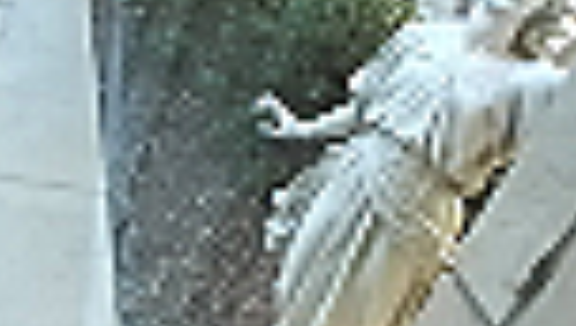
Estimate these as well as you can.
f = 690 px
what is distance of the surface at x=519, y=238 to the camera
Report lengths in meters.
0.579m.
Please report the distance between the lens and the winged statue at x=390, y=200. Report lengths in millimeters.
973mm.
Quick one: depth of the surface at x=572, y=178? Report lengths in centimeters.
54.2cm.
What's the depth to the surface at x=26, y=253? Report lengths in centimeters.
173.2cm.
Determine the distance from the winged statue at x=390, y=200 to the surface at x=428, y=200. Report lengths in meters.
0.053m.
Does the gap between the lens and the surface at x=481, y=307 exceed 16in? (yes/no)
Yes.
